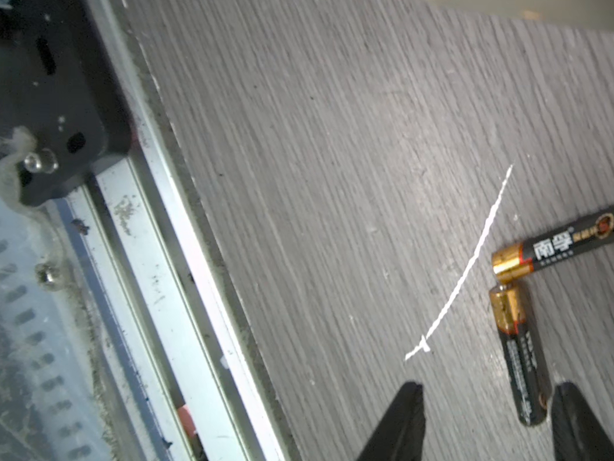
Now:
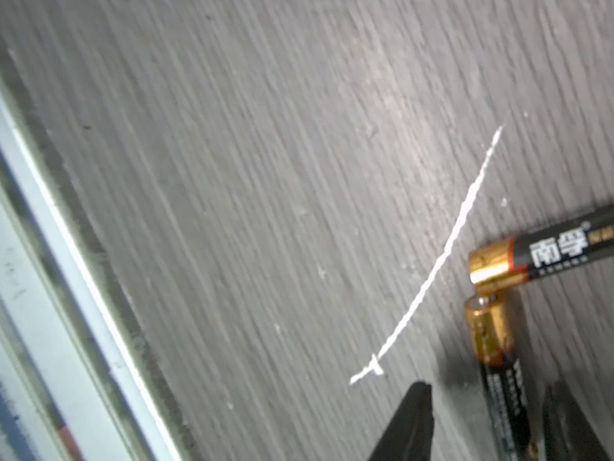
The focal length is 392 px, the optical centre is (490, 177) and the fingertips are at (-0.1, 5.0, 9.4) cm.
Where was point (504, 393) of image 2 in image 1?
[519, 355]
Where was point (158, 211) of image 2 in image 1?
[267, 233]
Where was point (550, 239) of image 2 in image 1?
[547, 239]
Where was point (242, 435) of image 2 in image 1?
[320, 407]
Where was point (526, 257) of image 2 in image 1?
[531, 253]
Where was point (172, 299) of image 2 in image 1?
[273, 299]
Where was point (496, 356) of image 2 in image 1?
[512, 326]
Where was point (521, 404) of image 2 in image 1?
[532, 364]
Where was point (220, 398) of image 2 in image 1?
[305, 377]
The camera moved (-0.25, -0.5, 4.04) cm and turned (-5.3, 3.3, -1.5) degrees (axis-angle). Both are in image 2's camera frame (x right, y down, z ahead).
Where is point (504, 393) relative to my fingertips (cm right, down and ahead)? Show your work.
Same point in image 1: (519, 355)
Lens distortion: small
With the camera's turn undone = (519, 355) rotated by (5.3, -3.3, 1.5) degrees = (492, 313)
Disparity in y = 313 - 393 = -80 px
Pixels from centre = 313 - 177 = 136 px
Depth = (focal length * move down - pixels from centre * move ahead) / disparity = (392 * (-0.5) - 136 * 4.04) / (-80) = (-196 - 549.44) / (-80) = -745.44 / (-80) = 9.3 cm
Right of the camera ≈ 0.3 cm
Down from the camera ≈ 4.8 cm
Offset = (right, down, depth) - fingertips = (0.3, 4.8, 9.3) - (-0.1, 5.0, 9.4) = (0.4, -0.2, -0.1) cm
If I closed now, would that point be between the fingertips? yes
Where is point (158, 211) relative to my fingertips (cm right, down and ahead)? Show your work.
Same point in image 1: (267, 233)
Lens distortion: small
With the camera's turn undone = (267, 233) rotated by (5.3, -3.3, 1.5) degrees = (237, 191)
Disparity in x = 237 - 158 = 79 px
Pixels from centre = 237 - 490 = -253 px
Depth = (focal length * move right - pixels from centre * move ahead) / disparity = (392 * (-0.25) - (-253) * 4.04) / 79 = (-98 - (-1022.12)) / 79 = 924.12 / 79 = 11.7 cm
Right of the camera = (x - centre x) * depth / focal length = (158 - 490) * 11.7 / 392 = -9.9 cm
Down from the camera = (y - centre y) * depth / focal length = (211 - 177) * 11.7 / 392 = 1.0 cm
Offset = (right, down, depth) - fingertips = (-9.9, 1.0, 11.7) - (-0.1, 5.0, 9.4) = (-9.8, -4.0, 2.3) cm
If I closed now, would that point be between the fingertips? no
